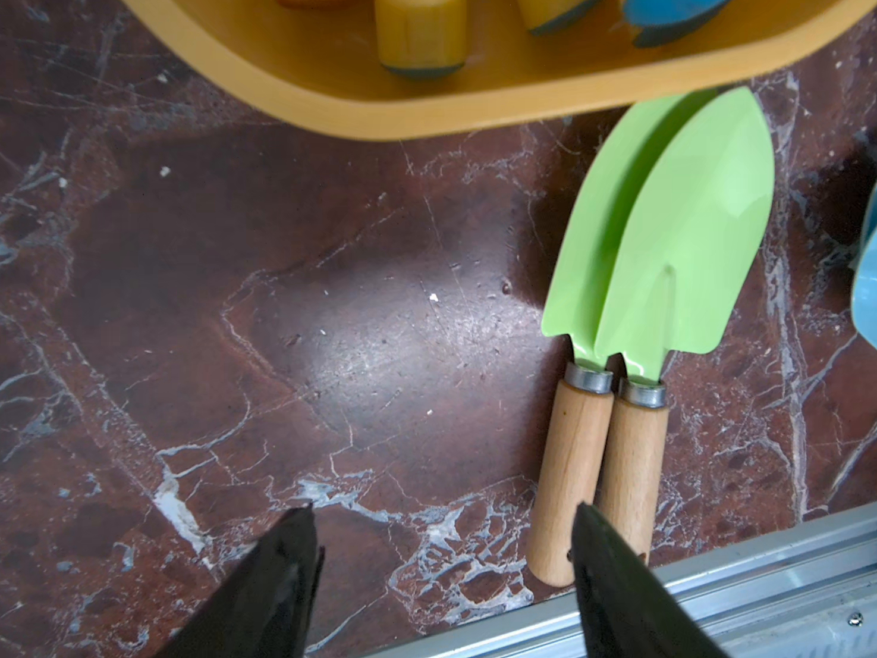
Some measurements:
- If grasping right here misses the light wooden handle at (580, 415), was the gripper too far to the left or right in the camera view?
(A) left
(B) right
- A
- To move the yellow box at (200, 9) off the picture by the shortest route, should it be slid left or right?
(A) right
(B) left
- B
